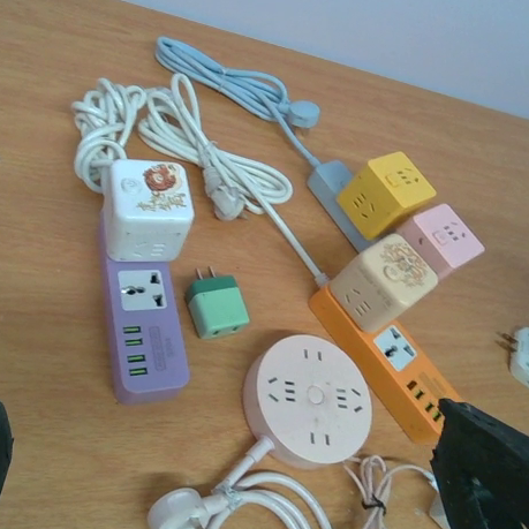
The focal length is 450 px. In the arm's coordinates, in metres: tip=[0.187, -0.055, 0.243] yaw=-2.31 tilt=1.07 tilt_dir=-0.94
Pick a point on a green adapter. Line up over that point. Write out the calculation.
Green adapter: pixel (218, 312)
Going straight down, the gripper lands at: (91, 512)
Error right in the image ≈ 0.075 m
Error up in the image ≈ 0.143 m
Image right, in the arm's axes = (cos(yaw), sin(yaw)) = (cos(-2.31), sin(-2.31)) = (-0.674, -0.739)
Image up, in the arm's axes = (-sin(yaw), cos(yaw)) = (0.739, -0.674)
Move = error right × image right + error up × image up = 0.075 × (-0.674, -0.739) + 0.143 × (0.739, -0.674) = (0.055, -0.152) m
Goal = tip + move = (0.187, -0.055) + (0.055, -0.152) = (0.242, -0.207) m
Length of the move = √(0.055² + (-0.152)²) = 0.162 m
Lined up before the move (within 0.02 m)? 0.162 ≥ 0.02, so no
